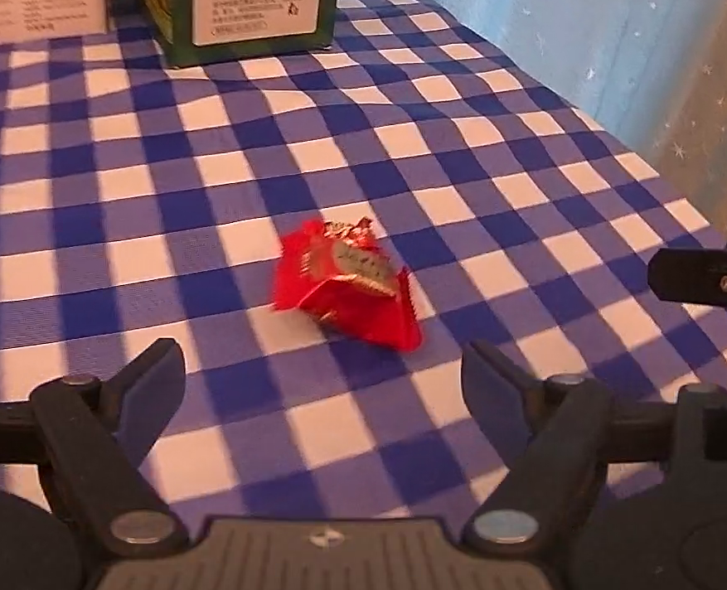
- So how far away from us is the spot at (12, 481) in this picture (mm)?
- Estimated at 192 mm.
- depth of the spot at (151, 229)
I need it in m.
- Roughly 0.30 m from the viewpoint.
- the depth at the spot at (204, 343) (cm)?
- About 26 cm.
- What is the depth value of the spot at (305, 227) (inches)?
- I'd estimate 12 in.
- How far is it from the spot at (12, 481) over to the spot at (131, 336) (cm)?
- Looks like 9 cm.
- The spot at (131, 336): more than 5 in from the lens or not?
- Yep
